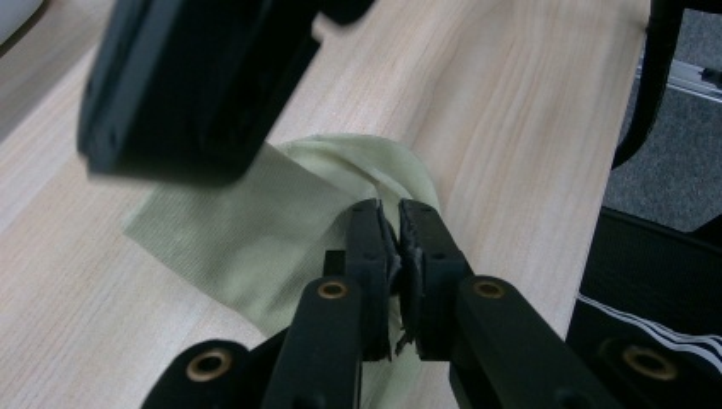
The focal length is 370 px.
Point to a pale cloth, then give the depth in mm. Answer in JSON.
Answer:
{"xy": [281, 222], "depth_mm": 98}

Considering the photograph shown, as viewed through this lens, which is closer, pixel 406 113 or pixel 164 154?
pixel 164 154

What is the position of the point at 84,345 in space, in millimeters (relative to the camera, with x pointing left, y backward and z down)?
(91, -120, 46)

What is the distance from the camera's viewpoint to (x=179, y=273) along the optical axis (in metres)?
0.091

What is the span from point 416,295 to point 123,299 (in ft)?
0.346

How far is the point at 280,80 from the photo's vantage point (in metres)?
0.060

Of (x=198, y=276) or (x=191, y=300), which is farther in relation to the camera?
(x=191, y=300)

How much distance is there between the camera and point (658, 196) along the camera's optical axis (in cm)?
71.9

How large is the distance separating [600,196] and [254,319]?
5.02 inches

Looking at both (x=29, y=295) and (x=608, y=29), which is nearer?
(x=29, y=295)

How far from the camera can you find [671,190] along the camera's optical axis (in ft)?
2.373

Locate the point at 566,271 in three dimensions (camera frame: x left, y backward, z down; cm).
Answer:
(-7.1, -12.7, 2.3)

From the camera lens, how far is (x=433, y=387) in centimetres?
10.3

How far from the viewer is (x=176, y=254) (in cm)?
9.1

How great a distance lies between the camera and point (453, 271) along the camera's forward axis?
72mm

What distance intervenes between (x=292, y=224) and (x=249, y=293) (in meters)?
0.021

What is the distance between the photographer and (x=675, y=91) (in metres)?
0.801
